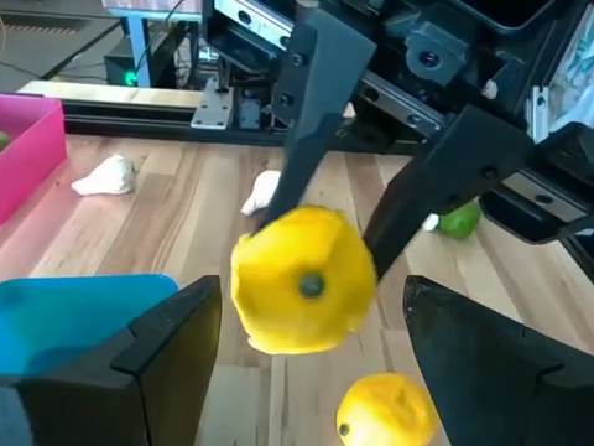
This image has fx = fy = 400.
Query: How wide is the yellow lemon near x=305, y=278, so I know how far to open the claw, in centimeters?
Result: approximately 4.2 centimeters
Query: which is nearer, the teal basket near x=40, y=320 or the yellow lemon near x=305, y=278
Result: the yellow lemon
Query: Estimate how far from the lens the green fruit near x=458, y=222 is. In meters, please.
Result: approximately 0.417 meters
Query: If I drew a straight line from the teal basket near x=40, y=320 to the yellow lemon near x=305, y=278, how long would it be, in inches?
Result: approximately 10.1 inches
